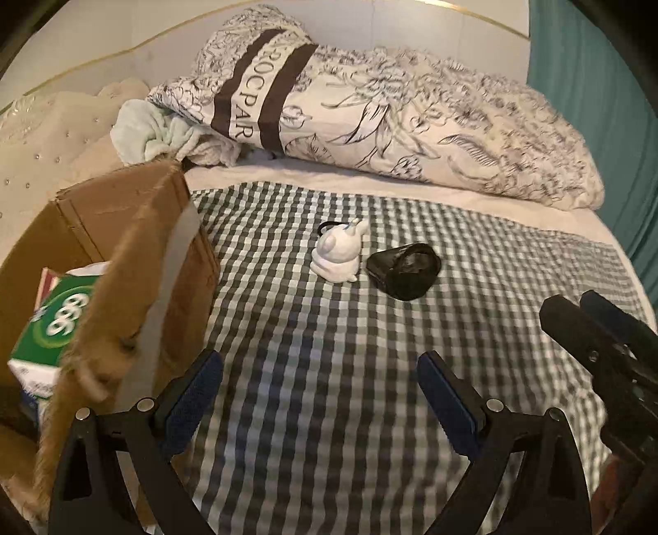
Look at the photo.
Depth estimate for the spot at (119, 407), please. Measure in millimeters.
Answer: The spot at (119, 407) sits about 81 mm away.
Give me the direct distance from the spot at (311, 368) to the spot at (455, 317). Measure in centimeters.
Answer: roughly 15.4 cm
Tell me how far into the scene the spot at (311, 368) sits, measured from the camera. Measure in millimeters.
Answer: Roughly 204 mm.
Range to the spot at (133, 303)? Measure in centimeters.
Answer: Around 10.6 cm.
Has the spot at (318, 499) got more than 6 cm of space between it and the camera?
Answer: Yep.
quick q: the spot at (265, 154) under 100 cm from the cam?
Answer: Yep.
